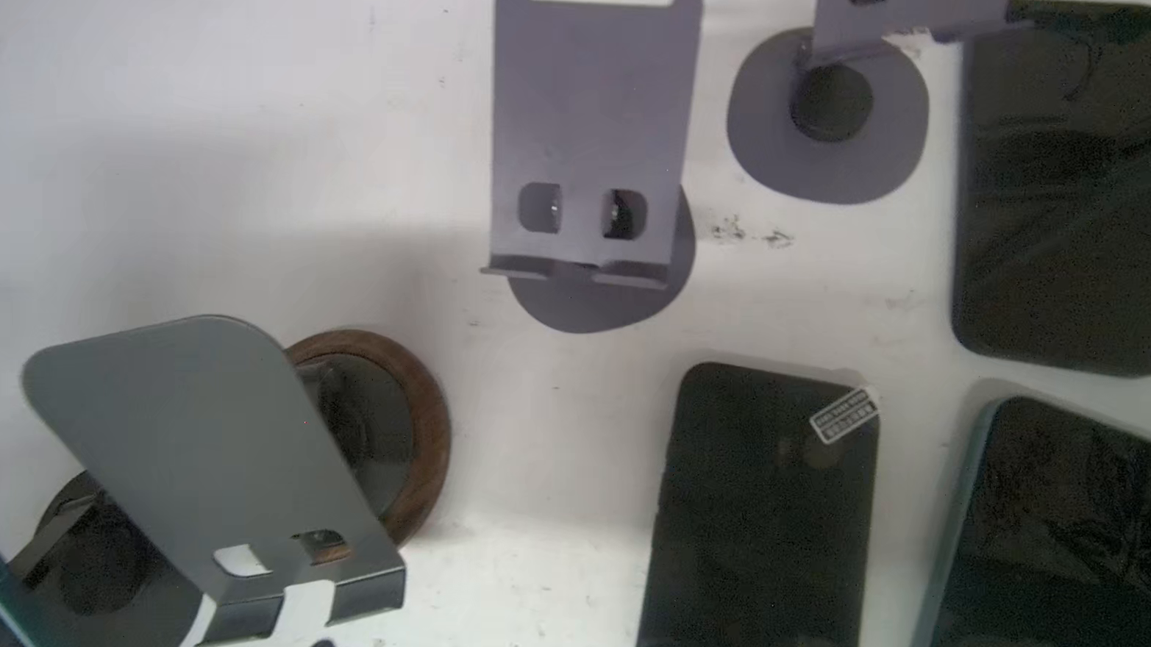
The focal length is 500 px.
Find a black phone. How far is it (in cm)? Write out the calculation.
Pixel: (1068, 201)
Opposite edges: (1063, 367), (1081, 2)
Span in pixels = sqrt((1081 - 1063)^2 + (367 - 2)^2) = 365 px
Real span ≈ 15.0 cm
Distance from the camera = focal length * real span / span in pixels = 500 * 15.0 / 365 = 20.5 cm
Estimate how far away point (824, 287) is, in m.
0.201
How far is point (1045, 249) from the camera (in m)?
0.189
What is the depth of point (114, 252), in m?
0.239
